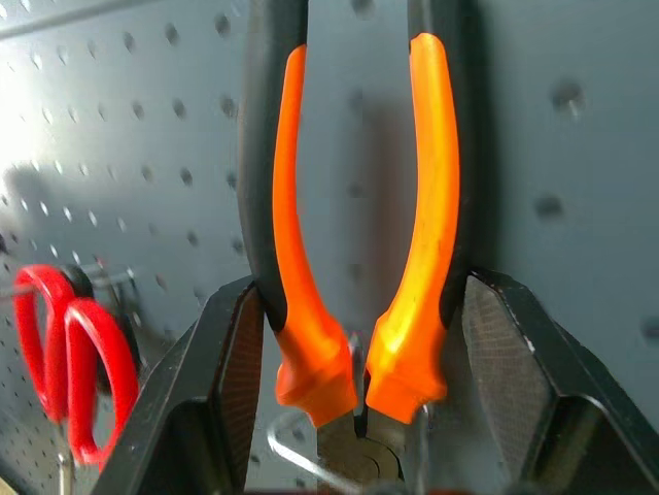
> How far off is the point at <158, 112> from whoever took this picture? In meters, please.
approximately 0.143 m
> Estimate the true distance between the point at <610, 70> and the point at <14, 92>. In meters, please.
approximately 0.241 m
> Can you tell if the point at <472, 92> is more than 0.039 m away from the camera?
yes
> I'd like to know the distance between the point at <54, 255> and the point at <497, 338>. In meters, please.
approximately 0.228 m
